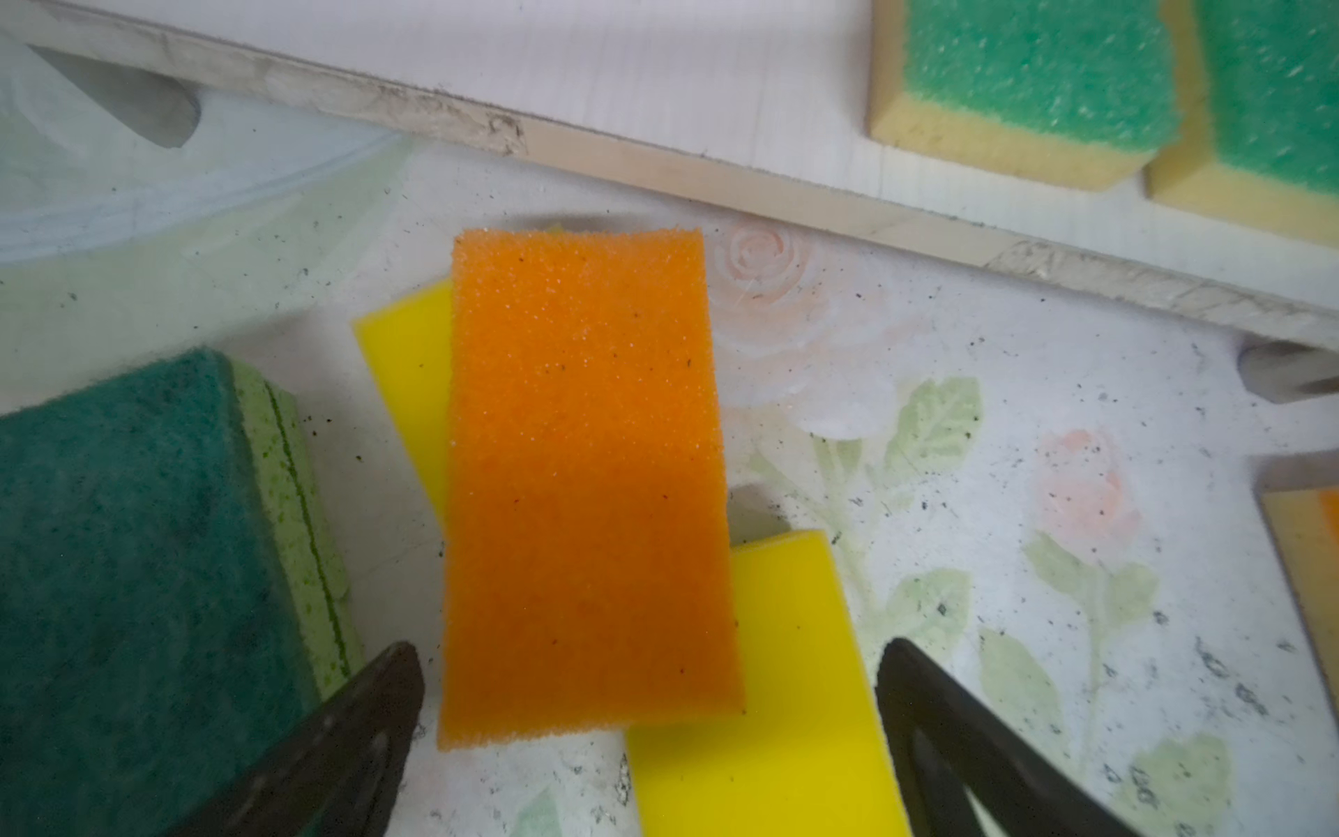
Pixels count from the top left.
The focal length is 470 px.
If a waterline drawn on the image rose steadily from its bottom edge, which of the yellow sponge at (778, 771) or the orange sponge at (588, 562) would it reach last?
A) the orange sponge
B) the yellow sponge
A

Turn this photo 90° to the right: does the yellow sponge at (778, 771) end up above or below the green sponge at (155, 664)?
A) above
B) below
B

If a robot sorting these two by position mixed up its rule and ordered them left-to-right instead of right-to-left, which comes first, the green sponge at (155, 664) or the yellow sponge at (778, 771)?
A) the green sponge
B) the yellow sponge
A

